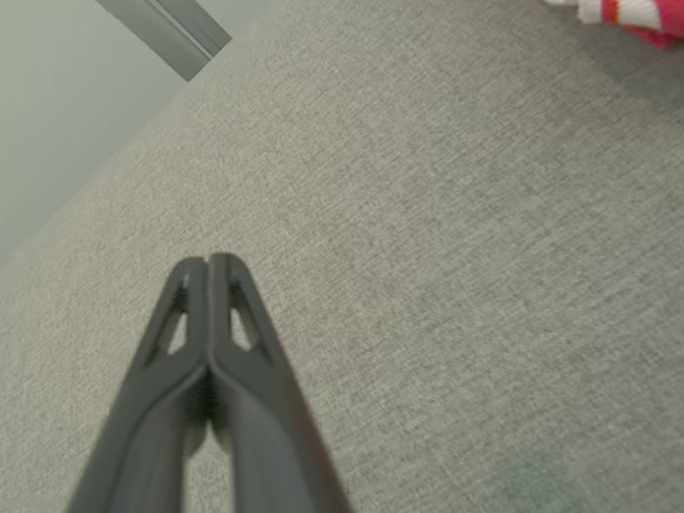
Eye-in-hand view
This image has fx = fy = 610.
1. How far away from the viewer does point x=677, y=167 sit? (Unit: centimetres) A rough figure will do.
18 centimetres.
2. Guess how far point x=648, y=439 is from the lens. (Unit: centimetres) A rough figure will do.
About 15 centimetres.
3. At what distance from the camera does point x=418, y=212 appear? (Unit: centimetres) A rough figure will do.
I'd say 21 centimetres.
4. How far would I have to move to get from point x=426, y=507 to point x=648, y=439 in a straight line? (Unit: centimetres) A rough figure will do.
~5 centimetres
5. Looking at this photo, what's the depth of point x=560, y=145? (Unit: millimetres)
Depth: 196 millimetres.
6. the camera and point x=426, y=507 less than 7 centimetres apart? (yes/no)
no
